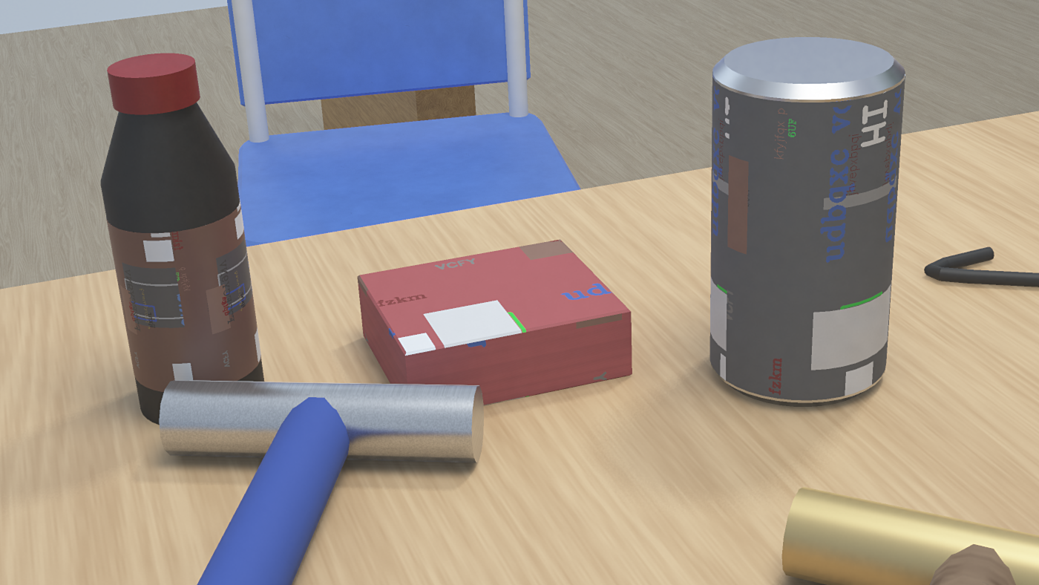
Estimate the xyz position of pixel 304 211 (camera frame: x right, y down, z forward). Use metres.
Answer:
(-0.271, -0.102, 1.859)

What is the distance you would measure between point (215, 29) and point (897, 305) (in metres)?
4.169

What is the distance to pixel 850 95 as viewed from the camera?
48.5 centimetres

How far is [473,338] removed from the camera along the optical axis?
1.763ft

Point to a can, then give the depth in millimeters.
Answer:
(804, 217), 502 millimeters

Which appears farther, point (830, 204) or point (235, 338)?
point (235, 338)

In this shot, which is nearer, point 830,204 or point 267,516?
point 267,516

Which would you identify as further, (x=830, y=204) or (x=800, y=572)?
(x=830, y=204)

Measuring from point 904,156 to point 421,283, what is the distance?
0.310 m

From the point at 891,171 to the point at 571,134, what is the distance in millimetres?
3003

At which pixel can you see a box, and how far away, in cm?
(497, 323), 54.8 cm

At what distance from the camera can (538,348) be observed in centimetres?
54.6

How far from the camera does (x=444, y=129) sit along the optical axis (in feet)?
6.980

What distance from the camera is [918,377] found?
0.553 meters

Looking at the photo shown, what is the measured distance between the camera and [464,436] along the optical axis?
0.498 metres

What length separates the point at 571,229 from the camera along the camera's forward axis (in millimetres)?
700

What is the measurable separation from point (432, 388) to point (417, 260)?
0.574ft

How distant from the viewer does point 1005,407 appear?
530 mm

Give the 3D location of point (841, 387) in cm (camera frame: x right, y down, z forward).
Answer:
(11.6, 3.4, 53.1)
